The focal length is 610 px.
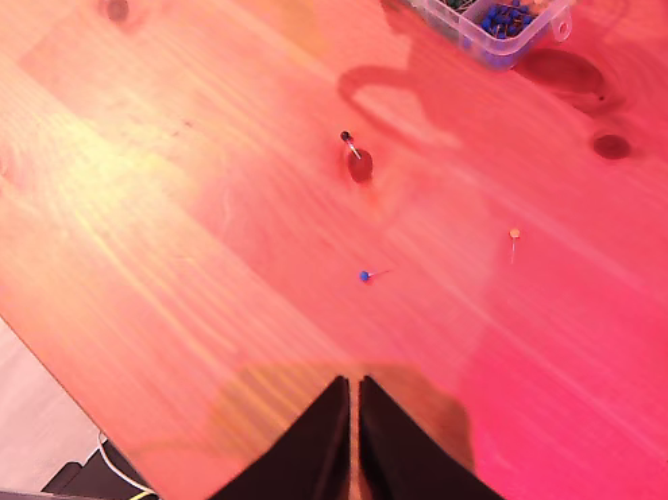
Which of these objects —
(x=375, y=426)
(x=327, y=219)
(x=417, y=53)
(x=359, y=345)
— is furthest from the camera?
(x=417, y=53)

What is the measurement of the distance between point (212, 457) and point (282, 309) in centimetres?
6.3

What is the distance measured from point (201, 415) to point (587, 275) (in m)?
0.158

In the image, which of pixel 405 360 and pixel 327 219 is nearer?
pixel 405 360

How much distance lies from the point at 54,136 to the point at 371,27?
0.160 m

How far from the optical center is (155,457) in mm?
235

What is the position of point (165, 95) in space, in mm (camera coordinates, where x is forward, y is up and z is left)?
(295, 74, 80)

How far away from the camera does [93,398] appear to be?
0.248 metres

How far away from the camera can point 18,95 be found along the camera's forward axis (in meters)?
0.311

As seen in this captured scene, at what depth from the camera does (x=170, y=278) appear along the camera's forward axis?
26.1 centimetres

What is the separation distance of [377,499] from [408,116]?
0.647 ft

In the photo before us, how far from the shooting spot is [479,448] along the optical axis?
21.7cm

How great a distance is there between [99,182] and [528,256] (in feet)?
0.632

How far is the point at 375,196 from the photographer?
258mm

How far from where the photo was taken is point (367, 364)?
0.767 feet

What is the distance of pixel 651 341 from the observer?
219 mm

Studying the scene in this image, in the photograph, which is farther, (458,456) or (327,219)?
(327,219)

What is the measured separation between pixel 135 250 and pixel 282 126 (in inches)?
3.36

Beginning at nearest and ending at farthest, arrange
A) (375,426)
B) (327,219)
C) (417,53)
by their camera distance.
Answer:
1. (375,426)
2. (327,219)
3. (417,53)

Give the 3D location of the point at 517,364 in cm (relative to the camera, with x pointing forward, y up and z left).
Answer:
(22.4, -4.2, -6.8)

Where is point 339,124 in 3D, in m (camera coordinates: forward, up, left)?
(0.273, 0.056, -0.002)

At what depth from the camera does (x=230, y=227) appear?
0.868ft
